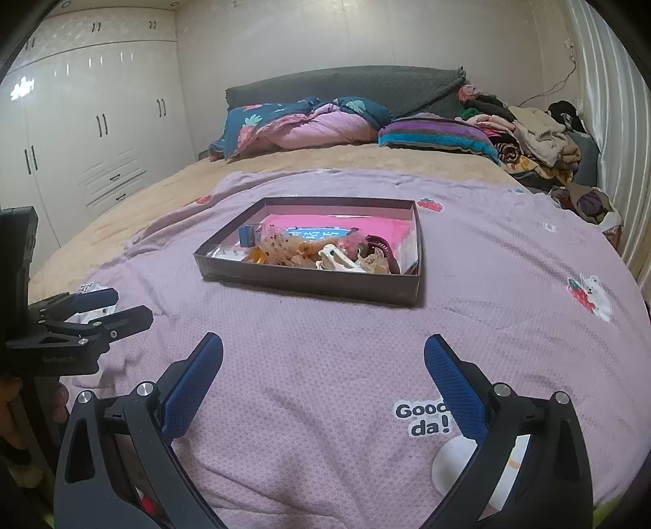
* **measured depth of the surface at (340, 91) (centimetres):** 171
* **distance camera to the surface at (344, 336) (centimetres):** 23
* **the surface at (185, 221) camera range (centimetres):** 49
